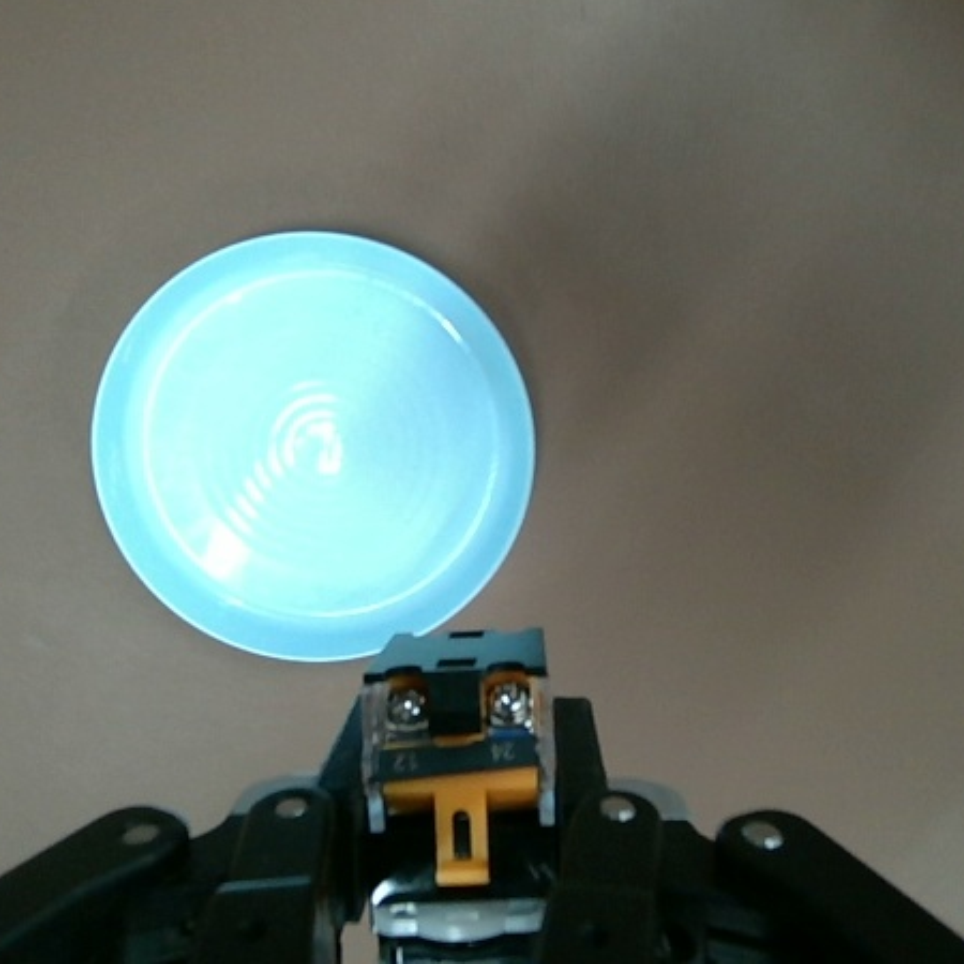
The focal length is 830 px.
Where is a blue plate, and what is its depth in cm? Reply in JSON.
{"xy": [313, 429], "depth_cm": 36.3}
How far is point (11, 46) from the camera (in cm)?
33.4
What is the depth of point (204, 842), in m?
0.117
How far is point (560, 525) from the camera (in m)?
0.390
